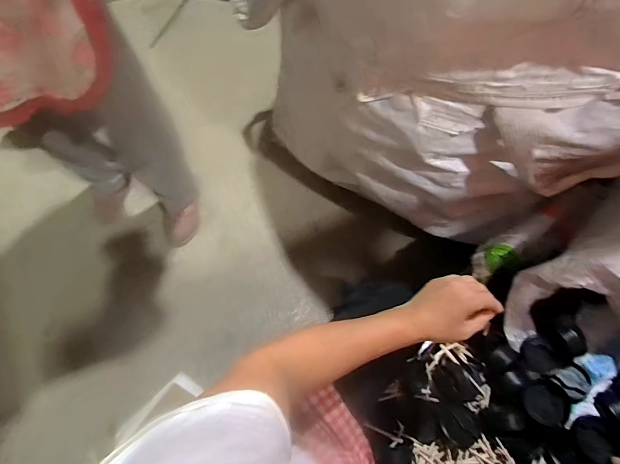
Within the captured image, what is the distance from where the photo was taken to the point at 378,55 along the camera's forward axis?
597 millimetres

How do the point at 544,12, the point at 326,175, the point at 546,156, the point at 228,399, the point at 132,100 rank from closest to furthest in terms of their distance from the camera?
the point at 228,399
the point at 544,12
the point at 546,156
the point at 132,100
the point at 326,175

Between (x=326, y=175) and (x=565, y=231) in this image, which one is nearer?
(x=565, y=231)

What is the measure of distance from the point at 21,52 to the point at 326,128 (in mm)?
557

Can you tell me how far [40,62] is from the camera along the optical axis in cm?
55.2

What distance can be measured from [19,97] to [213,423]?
0.661 metres

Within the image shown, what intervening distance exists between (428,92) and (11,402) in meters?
1.050

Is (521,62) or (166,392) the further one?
(166,392)

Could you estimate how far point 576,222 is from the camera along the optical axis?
0.816 meters

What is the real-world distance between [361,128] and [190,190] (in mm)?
506

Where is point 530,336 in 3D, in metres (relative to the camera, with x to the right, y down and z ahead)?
(0.434, 0.206, 0.705)

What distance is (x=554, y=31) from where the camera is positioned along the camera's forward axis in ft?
1.498

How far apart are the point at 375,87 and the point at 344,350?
0.458m

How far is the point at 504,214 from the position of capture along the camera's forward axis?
904 mm

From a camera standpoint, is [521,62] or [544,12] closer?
[544,12]

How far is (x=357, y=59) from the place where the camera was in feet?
2.061

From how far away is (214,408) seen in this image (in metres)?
0.258

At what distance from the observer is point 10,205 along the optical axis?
1.041 meters

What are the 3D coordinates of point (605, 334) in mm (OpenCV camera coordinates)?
(557, 193, 675)

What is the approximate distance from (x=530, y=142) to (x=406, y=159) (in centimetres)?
21.3

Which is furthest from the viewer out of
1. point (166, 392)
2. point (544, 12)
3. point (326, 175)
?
point (326, 175)

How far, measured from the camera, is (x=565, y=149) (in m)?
0.640

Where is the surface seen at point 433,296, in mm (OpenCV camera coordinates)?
(154, 81, 446)
